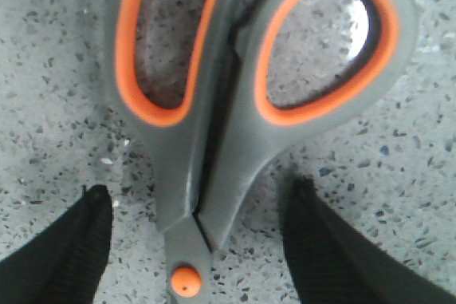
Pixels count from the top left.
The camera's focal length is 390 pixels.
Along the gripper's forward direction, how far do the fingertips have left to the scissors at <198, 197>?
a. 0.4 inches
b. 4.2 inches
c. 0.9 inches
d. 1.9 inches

a

